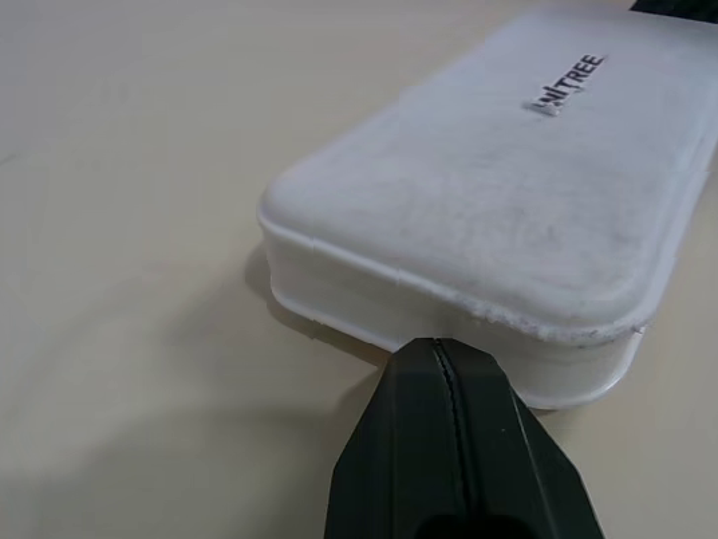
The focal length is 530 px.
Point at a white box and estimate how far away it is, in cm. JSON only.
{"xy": [504, 213], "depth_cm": 10.3}
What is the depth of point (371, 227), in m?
0.099
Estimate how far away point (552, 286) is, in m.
0.088
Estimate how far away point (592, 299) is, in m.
0.087
